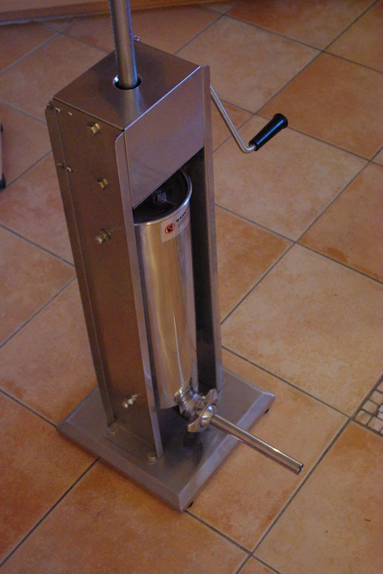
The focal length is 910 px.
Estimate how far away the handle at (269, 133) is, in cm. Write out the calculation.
Edge pixels: (250, 145), (285, 116)
Real span ≈ 6.8 cm
Apparent span = √((285 − 250)² + (145 − 116)²) = 45 px
Distance = focal length × real span / apparent span = 910 × 6.8 / 45 = 137.5 cm
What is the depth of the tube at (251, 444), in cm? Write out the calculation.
Edge pixels: (211, 417), (301, 470)
Real span ≈ 18.2 cm
Apparent span = √((301 − 211)² + (470 − 417)²) = 104 px
Distance = focal length × real span / apparent span = 910 × 18.2 / 104 = 159.2 cm
